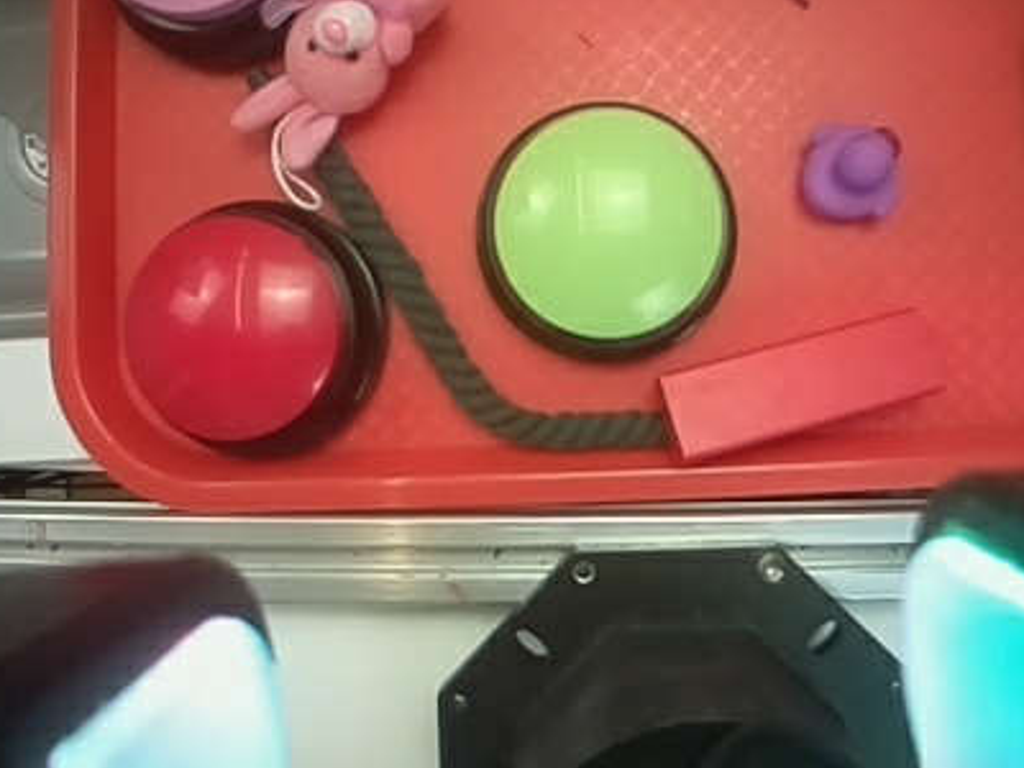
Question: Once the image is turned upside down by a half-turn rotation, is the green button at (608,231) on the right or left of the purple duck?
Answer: Right.

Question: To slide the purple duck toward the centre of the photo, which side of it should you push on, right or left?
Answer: Right.

